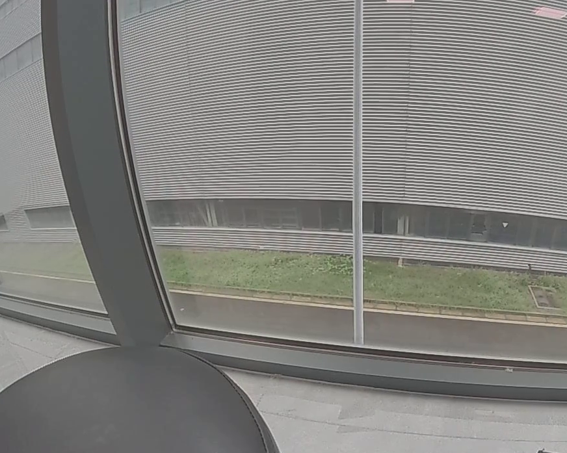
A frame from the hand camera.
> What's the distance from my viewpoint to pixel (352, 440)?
59.8 cm.
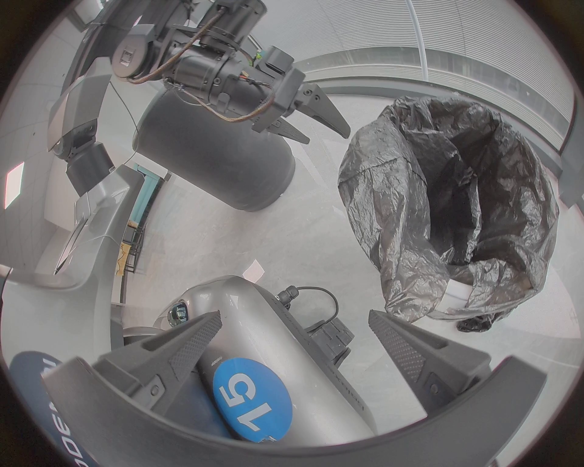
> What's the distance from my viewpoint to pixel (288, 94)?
11.7 cm.
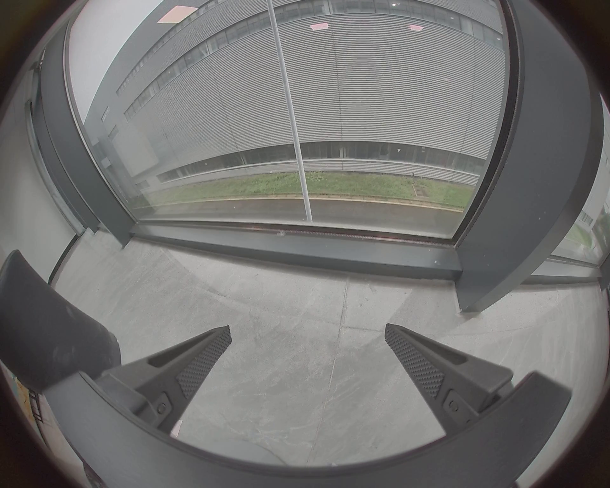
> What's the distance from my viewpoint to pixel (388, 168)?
26.6 cm.
